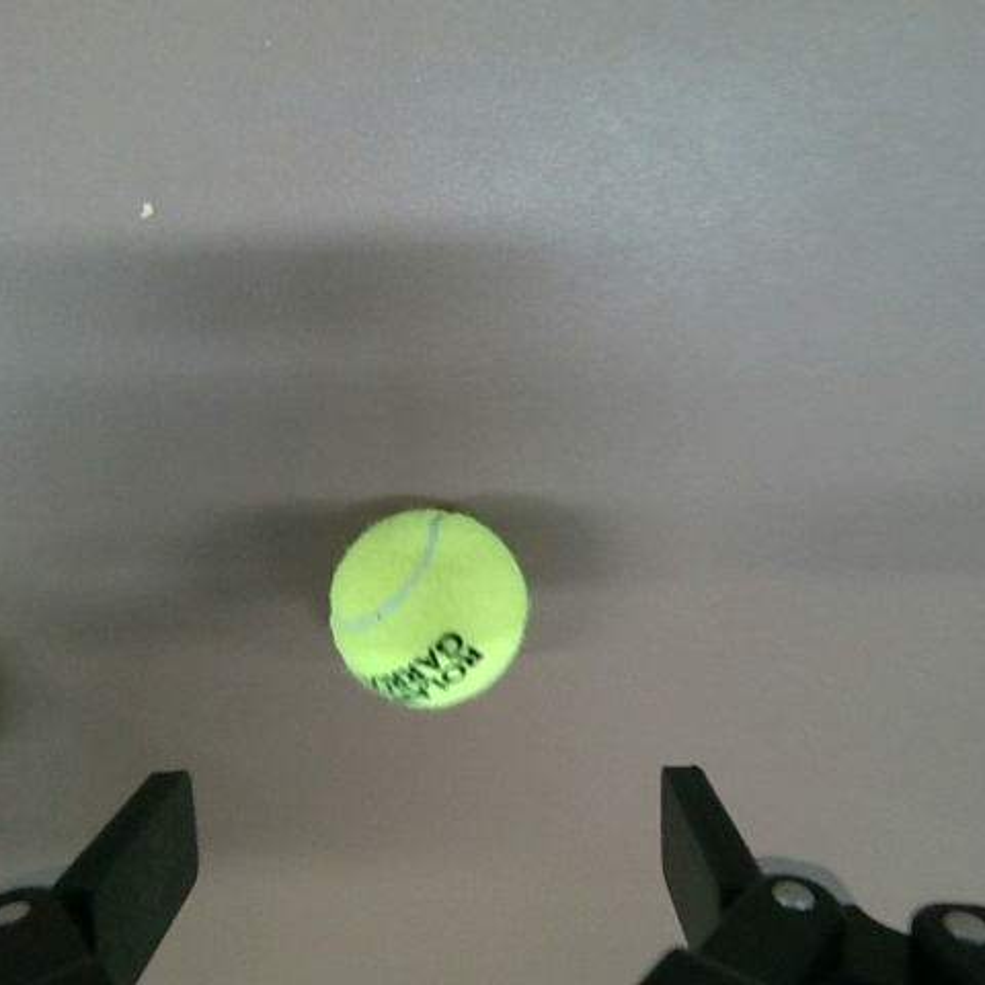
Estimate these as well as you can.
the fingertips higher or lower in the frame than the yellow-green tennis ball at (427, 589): lower
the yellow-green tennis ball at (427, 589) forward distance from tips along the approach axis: 0.09 m
